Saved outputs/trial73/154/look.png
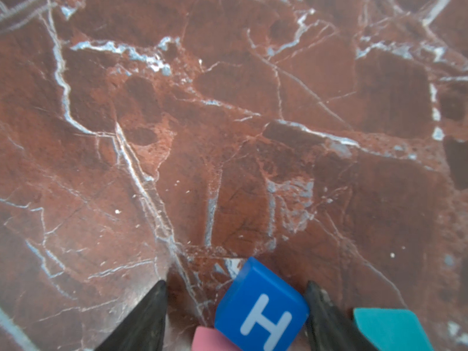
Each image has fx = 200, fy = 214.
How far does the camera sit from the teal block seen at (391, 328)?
0.091 metres
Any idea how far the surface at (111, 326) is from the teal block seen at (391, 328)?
0.134 metres
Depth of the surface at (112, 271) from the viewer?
0.099 metres
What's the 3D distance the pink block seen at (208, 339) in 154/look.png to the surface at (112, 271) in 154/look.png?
0.056 metres
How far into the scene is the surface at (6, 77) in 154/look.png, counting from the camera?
0.106 metres
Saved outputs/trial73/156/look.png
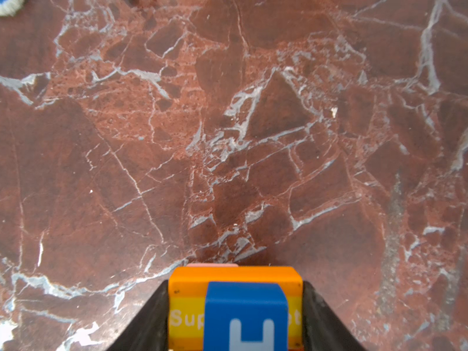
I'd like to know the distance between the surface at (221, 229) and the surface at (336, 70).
0.126 metres
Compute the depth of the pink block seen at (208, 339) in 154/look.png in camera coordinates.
0.093 metres
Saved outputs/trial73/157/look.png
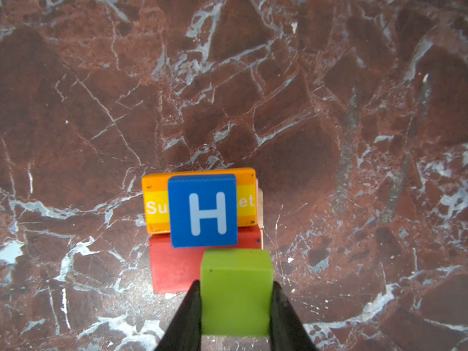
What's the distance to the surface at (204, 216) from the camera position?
0.087 metres
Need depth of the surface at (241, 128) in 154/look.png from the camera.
0.103 metres
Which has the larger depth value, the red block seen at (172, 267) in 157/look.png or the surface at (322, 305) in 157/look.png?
the surface at (322, 305) in 157/look.png
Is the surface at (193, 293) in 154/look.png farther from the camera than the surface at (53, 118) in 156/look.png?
no
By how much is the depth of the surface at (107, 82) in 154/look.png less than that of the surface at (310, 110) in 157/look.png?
0.038 metres
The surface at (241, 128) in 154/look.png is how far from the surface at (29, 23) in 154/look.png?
0.128 metres
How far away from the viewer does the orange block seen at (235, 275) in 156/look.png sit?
0.089 metres
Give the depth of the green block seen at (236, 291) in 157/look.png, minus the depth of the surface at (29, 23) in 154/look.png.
-0.026 metres
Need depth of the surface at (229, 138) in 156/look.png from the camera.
0.131 metres
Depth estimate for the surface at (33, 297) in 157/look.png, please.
0.149 metres
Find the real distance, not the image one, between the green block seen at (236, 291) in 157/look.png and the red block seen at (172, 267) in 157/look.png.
0.041 metres
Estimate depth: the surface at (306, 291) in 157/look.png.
0.161 metres
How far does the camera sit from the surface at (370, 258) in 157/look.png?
0.160 metres
